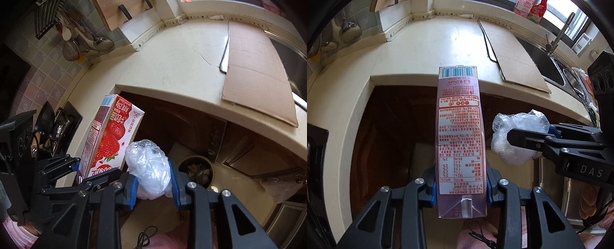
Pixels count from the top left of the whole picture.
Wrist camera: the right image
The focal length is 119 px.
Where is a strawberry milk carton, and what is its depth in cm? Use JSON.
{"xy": [459, 138], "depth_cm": 8.2}
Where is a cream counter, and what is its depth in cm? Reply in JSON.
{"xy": [422, 47], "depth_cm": 25.1}
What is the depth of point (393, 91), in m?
0.271
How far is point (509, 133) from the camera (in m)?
0.114
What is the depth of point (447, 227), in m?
0.667
